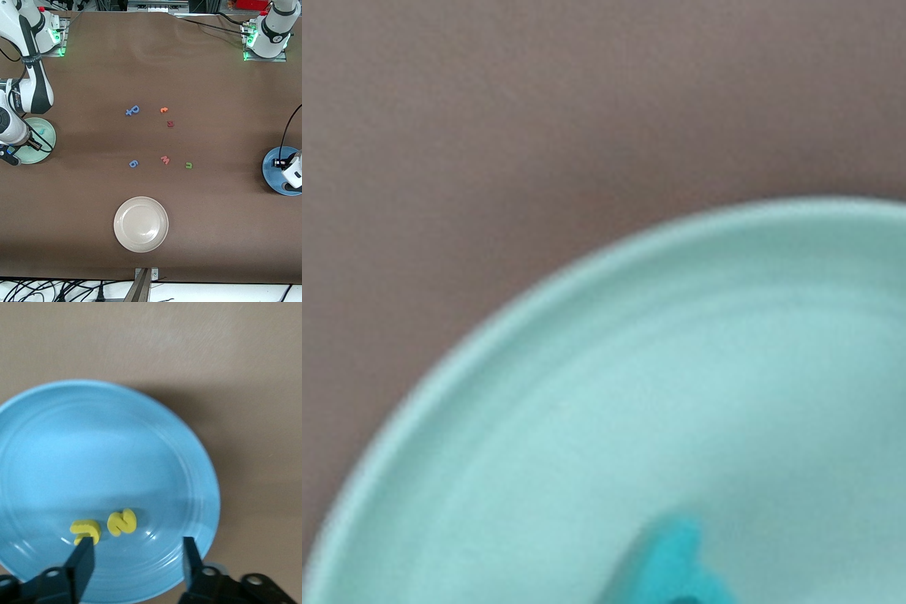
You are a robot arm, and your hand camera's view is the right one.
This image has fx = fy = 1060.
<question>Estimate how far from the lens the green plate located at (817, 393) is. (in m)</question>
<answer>0.214 m</answer>
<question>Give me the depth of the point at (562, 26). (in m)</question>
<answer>0.211 m</answer>
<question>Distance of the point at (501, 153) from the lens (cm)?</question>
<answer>21.2 cm</answer>
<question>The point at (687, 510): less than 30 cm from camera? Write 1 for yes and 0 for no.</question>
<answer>1</answer>
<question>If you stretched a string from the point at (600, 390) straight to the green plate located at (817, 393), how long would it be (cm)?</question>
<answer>4.5 cm</answer>
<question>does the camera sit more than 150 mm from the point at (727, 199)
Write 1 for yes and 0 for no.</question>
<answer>1</answer>
